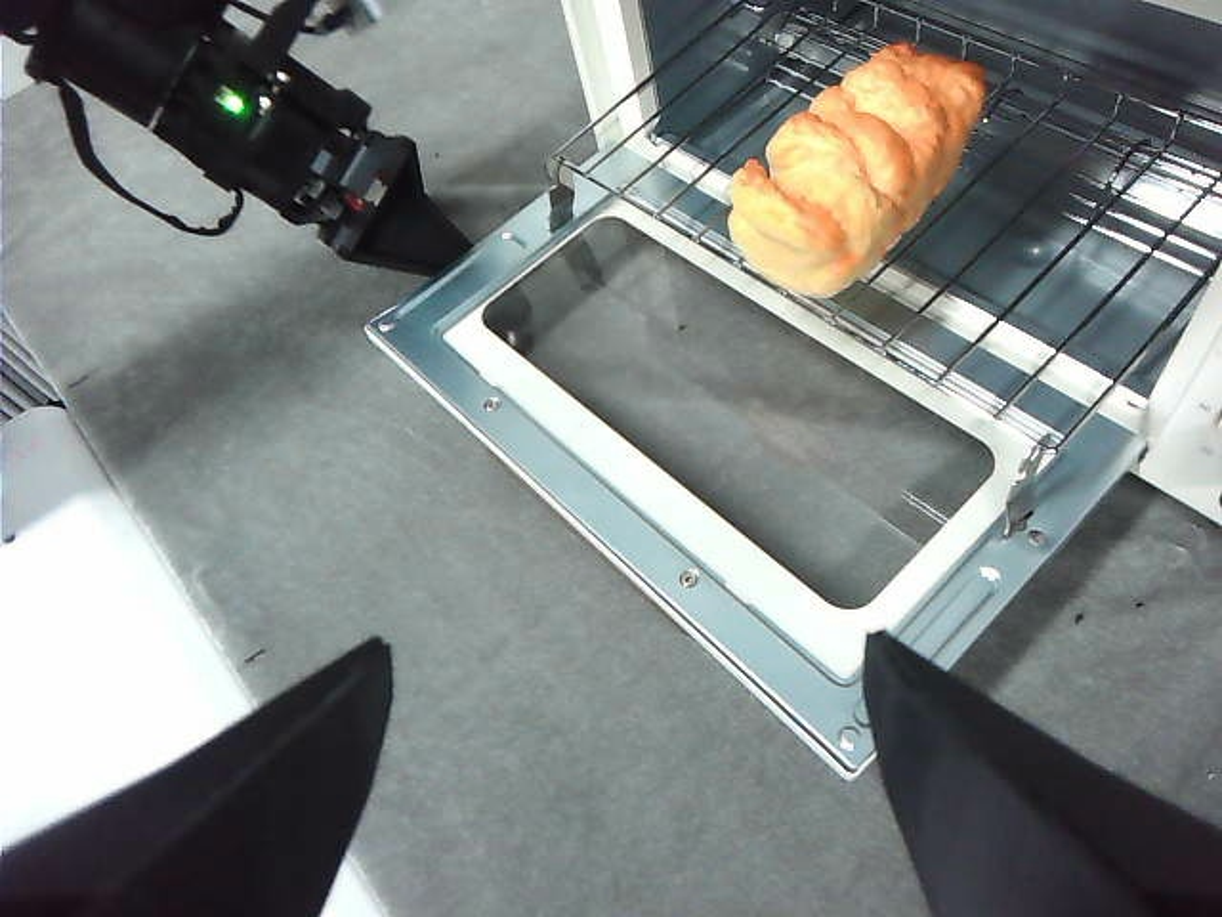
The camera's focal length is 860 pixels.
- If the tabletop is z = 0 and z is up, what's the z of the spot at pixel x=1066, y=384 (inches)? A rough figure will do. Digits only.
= 2
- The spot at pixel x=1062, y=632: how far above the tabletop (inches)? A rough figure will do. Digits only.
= 0
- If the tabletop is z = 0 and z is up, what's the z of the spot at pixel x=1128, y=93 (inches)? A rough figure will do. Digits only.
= 3
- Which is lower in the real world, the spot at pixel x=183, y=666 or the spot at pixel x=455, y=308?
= spot at pixel x=183, y=666
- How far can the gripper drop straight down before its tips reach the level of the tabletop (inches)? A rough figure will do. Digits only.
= 8
